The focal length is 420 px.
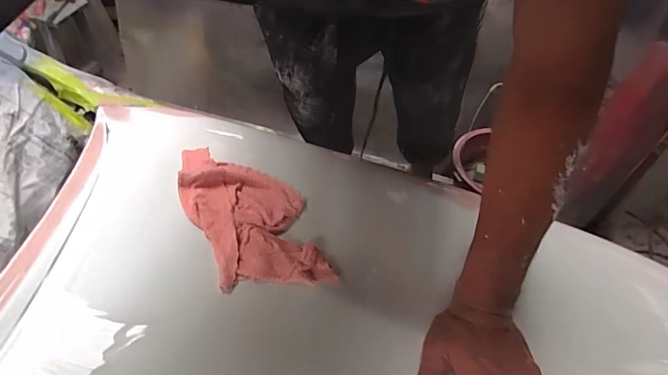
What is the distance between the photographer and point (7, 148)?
0.510 metres

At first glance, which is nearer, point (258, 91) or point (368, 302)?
point (368, 302)

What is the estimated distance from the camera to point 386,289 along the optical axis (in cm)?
47.3

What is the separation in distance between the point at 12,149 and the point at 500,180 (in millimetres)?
567

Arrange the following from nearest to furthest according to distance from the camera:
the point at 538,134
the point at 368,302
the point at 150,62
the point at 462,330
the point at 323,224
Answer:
the point at 538,134 < the point at 462,330 < the point at 368,302 < the point at 323,224 < the point at 150,62

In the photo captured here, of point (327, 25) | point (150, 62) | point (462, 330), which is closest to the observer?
point (462, 330)

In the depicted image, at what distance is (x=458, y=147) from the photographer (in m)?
1.103

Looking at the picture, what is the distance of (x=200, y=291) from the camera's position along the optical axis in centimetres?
48.9

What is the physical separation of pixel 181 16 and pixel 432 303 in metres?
2.005

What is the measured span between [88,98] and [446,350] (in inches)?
22.50

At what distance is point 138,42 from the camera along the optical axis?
1953 millimetres

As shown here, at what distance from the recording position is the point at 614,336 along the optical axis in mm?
572

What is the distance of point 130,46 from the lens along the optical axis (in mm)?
1936

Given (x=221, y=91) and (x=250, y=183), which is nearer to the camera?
(x=250, y=183)

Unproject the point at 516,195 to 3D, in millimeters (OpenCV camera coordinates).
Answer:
(159, 7, 367)

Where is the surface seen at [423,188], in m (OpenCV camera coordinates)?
(0.123, 0.002, 0.577)

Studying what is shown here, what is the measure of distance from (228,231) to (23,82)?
38.3cm

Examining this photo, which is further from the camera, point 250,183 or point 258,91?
point 258,91

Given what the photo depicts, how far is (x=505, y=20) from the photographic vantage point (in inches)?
41.12

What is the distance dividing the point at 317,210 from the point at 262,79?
176.2 cm

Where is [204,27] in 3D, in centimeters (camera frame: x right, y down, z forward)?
(-63.7, -78.8, 204.1)

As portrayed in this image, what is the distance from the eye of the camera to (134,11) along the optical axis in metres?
1.927

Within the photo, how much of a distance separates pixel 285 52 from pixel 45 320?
1.737 ft
